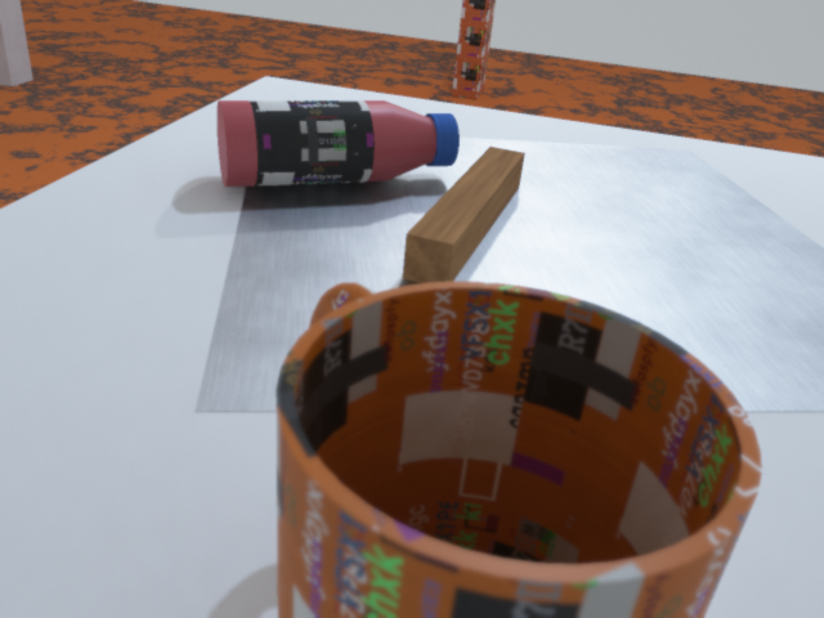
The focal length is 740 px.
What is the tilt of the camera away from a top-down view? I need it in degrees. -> 60
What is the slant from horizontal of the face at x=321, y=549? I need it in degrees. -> 90
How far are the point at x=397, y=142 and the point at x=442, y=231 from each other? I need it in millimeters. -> 100
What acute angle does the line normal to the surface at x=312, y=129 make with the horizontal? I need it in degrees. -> 36
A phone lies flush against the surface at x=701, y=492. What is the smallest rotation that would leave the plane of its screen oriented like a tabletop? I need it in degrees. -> 90
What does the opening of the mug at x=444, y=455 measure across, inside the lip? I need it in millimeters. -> 65
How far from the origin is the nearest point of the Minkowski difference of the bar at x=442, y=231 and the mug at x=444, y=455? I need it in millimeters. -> 129
